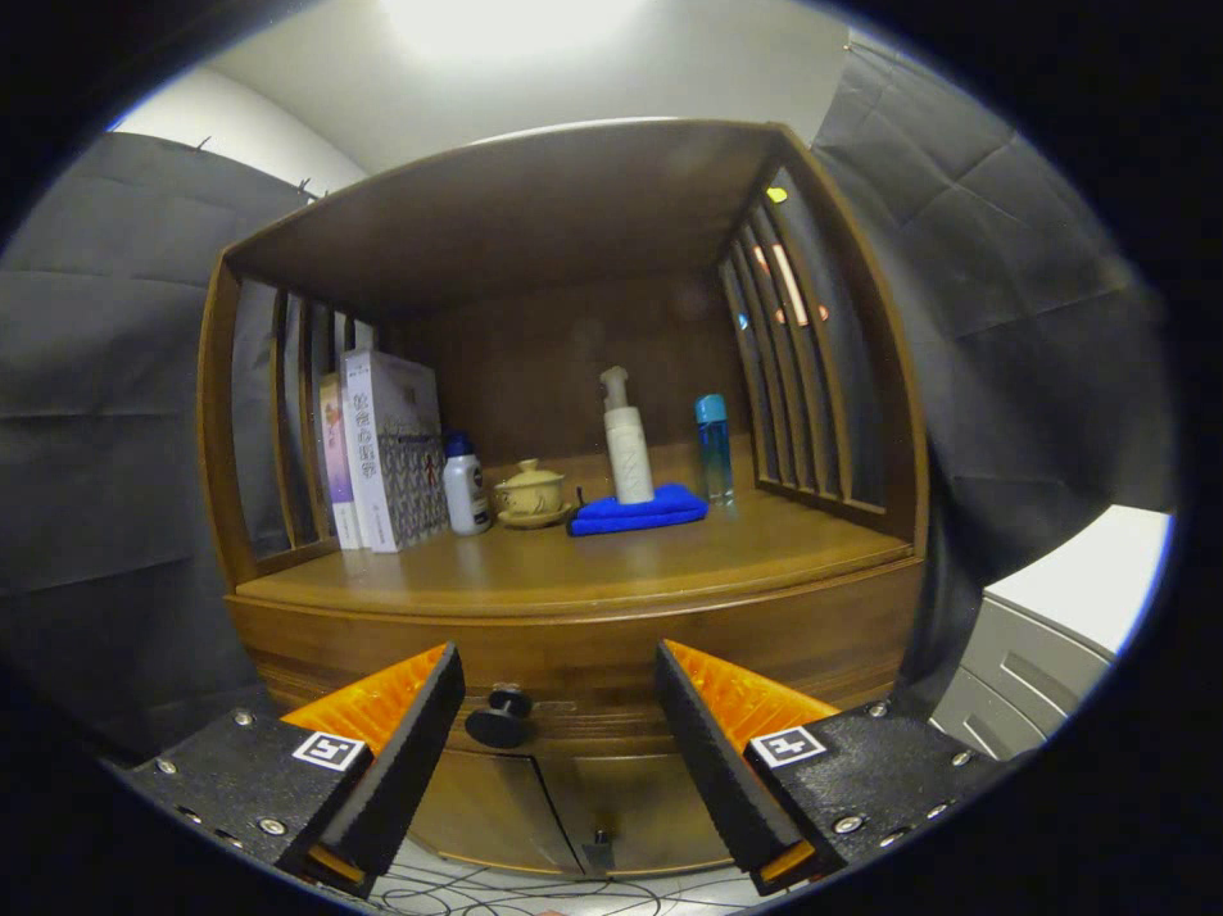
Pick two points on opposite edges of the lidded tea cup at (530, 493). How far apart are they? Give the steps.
True span ≈ 8.2 cm
Opposite edges: (494, 500), (563, 488)
Span in the image = sqrt((563 - 494)^2 + (500 - 488)^2) = 70 px
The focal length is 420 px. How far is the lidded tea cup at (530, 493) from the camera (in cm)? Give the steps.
Depth = focal length * true span / span in the image = 420 * 8.2 / 70 = 49.2 cm
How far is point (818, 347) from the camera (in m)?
0.28
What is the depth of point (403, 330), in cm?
60.3
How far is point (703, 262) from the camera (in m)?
0.49
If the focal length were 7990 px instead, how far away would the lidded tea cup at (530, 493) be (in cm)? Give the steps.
Depth = focal length * true span / span in the image = 7990 * 8.2 / 70 = 936.0 cm
